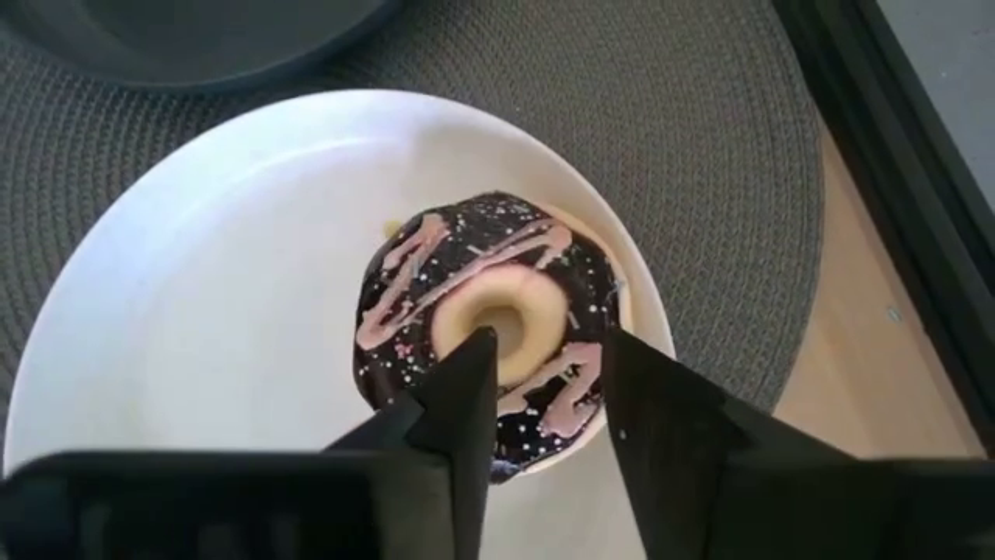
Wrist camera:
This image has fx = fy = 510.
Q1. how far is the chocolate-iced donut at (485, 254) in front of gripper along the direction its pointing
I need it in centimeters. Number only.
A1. 4.2

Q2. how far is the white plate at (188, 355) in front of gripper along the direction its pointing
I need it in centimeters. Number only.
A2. 5.2

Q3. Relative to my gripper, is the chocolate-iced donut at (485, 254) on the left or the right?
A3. left

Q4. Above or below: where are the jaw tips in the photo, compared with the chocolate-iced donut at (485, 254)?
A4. below

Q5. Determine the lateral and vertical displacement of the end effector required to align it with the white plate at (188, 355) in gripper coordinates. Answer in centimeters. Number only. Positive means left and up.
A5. +11.5, -2.7

